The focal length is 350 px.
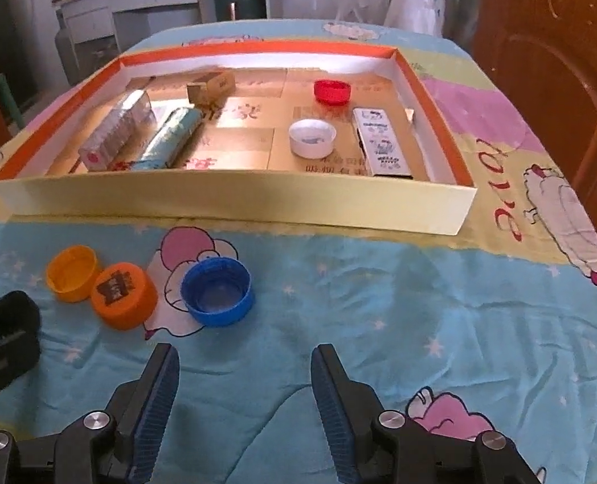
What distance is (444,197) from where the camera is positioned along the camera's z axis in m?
0.162

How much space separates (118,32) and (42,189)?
1875mm

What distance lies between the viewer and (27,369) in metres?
0.115

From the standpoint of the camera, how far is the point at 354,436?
72mm

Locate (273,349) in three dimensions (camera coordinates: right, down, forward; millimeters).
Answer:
(-9, 43, 136)

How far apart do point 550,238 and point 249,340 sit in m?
0.195

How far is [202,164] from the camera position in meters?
0.217

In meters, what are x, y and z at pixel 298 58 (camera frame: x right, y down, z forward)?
(0.006, -0.185, 0.321)

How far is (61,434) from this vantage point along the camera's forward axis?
0.059 meters

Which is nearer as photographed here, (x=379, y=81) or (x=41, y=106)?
(x=379, y=81)

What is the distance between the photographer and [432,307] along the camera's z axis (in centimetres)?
15.1

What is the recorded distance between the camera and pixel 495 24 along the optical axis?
702 millimetres

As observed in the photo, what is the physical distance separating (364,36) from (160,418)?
21.35 inches

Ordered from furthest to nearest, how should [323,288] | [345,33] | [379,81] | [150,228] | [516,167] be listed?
[345,33], [379,81], [516,167], [150,228], [323,288]

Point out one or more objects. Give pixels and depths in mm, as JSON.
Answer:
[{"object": "blue cap", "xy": [218, 292], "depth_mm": 148}, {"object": "cartoon-print cloth", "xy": [396, 304], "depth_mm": 152}]

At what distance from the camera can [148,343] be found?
0.443 feet

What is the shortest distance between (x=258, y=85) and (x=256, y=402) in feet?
0.888

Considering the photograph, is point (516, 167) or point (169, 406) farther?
point (516, 167)
